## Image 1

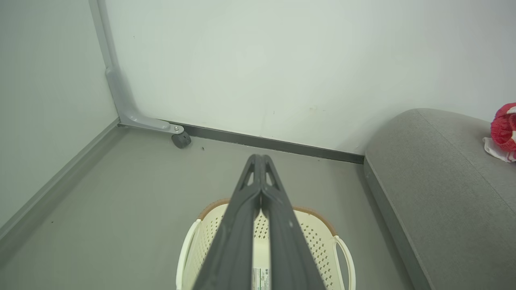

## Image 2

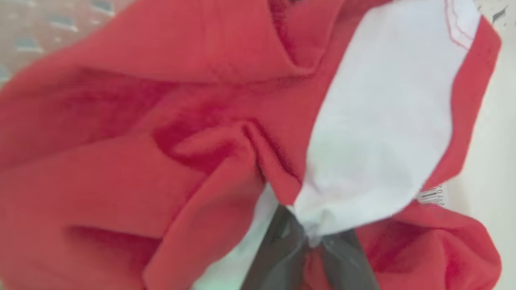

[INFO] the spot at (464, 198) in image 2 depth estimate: 16.7 centimetres
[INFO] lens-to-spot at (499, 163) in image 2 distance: 16.7 centimetres
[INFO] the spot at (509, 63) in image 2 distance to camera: 16.3 centimetres
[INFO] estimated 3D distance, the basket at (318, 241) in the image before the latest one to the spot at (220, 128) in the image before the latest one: 51.0 centimetres
